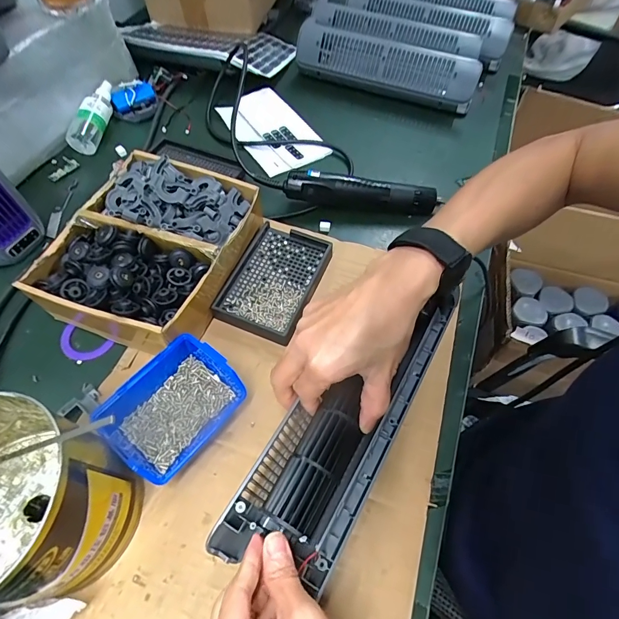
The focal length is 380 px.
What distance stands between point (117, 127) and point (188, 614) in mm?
646

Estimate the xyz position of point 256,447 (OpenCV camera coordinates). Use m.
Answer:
(-0.049, 0.129, 0.352)

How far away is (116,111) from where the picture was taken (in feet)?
1.97

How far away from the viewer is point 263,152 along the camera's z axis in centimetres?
57.0

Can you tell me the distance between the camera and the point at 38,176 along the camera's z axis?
541 millimetres

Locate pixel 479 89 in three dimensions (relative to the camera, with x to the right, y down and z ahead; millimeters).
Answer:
(324, -419, 719)

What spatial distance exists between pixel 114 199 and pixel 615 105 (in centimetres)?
163.3

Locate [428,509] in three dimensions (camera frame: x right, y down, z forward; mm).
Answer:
(102, 171, 324)

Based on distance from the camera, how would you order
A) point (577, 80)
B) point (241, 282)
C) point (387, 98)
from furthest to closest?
point (577, 80)
point (387, 98)
point (241, 282)

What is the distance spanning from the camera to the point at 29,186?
534 millimetres

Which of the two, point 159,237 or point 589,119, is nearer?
point 159,237

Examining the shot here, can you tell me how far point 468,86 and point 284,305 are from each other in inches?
23.46

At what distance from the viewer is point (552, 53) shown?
1500 millimetres

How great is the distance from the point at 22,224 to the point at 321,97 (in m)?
0.53

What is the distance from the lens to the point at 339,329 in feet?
0.86

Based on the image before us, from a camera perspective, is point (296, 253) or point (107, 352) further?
point (296, 253)

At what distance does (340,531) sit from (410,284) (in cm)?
18.5

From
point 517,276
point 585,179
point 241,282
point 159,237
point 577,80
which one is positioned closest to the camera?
point 585,179

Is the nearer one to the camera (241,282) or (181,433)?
(181,433)

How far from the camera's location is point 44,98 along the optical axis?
0.54m

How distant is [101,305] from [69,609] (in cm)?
23.1

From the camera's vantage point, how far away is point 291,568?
24.9cm

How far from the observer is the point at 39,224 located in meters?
0.47
